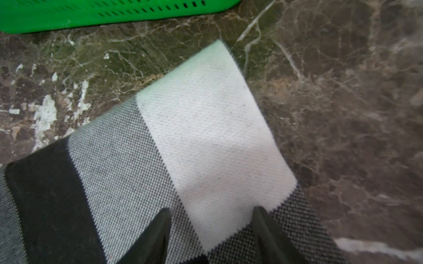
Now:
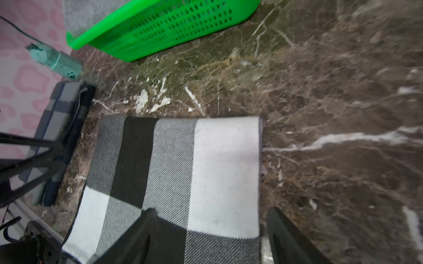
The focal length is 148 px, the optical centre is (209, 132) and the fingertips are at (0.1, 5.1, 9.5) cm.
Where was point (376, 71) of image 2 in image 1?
[413, 152]
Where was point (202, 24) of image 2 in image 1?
[150, 2]
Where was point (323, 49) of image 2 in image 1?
[344, 96]
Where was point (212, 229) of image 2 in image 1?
out of view
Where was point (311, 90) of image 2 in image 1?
[323, 162]
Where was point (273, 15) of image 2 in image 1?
[273, 13]
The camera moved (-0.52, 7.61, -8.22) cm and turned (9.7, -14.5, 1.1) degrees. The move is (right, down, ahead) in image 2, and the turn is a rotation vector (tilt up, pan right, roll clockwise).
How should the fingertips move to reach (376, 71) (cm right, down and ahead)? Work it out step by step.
Same point in image 1: (413, 152)
Lens distortion: small
With the camera's turn undone = (413, 152) rotated by (-9.7, 14.5, -1.1) degrees = (607, 193)
Shift in x = 607 - 376 = 231 px
Pixels from centre = 607 - 209 = 398 px
Depth = (focal length * move right - pixels from centre * move ahead) / shift = (148 * (-0.52) - 398 * (-8.22)) / 231 = (-76.96 - (-3271.56)) / 231 = 3194.6 / 231 = 13.8 cm
Right of the camera ~ 15.6 cm
Down from the camera ~ -5.3 cm
Offset = (right, down, depth) - fingertips = (15.6, -5.3, 13.8) - (0.1, 5.1, 9.5) = (15.5, -10.4, 4.3) cm
Would closing now pinch that exact spot? no
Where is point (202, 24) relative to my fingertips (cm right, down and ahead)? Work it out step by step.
Same point in image 1: (150, 2)
Lens distortion: small, but non-square pixels can throw off triangulation
Depth ~ 21.8 cm
Right of the camera ~ -1.0 cm
Down from the camera ~ -14.8 cm
Offset = (right, down, depth) - fingertips = (-1.0, -14.8, 21.8) - (0.1, 5.1, 9.5) = (-1.1, -19.9, 12.3) cm
Would closing now pinch that exact spot? no
